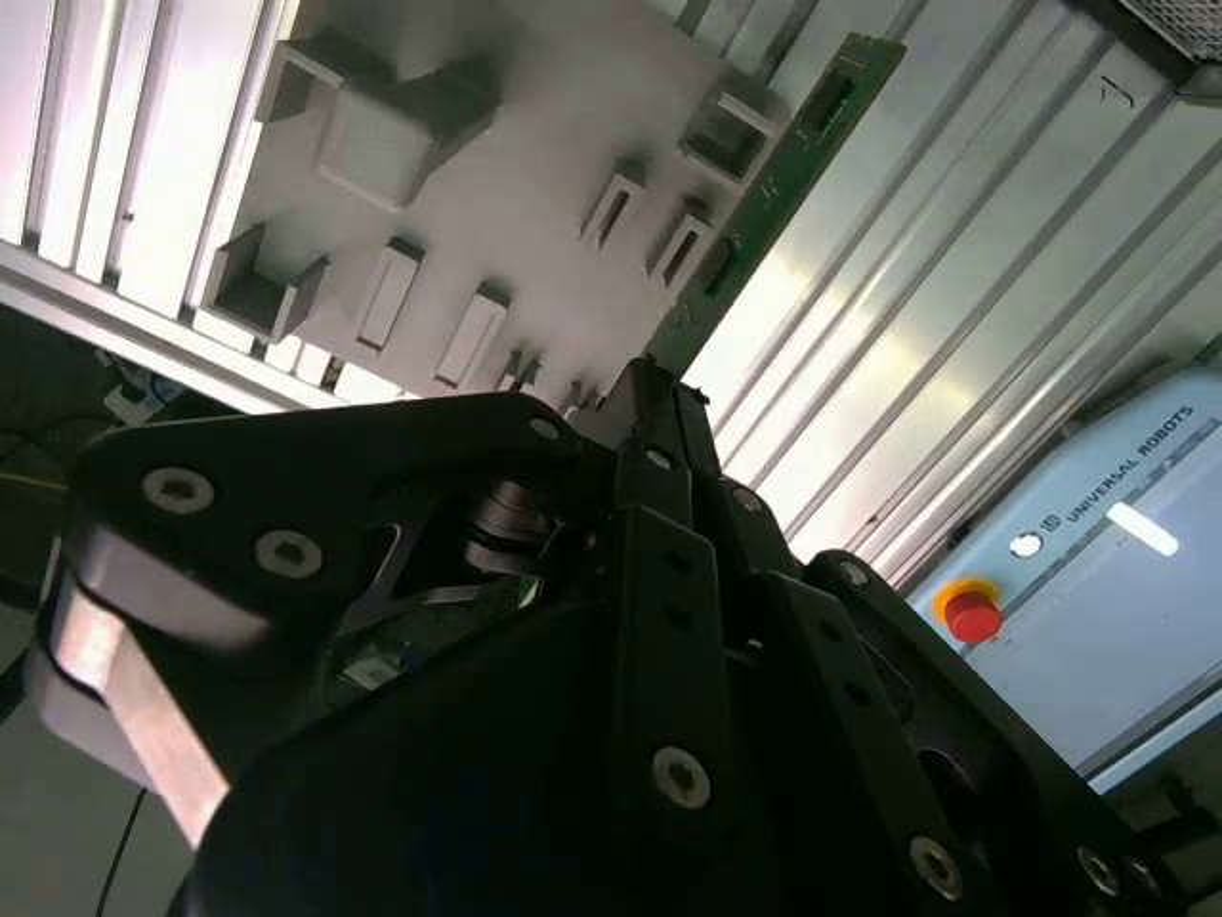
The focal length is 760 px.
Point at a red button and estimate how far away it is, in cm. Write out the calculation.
Position in the image: (974, 619)
Opposite edges: (949, 629), (996, 606)
Size in pixels = √((996 - 949)² + (629 - 606)²) = 52 px
Actual size ≈ 2.8 cm
Depth = focal length × actual size / size in pixels = 760 × 2.8 / 52 = 40.9 cm
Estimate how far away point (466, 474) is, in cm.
10.4
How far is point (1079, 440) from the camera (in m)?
0.39
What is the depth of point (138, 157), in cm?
35.8
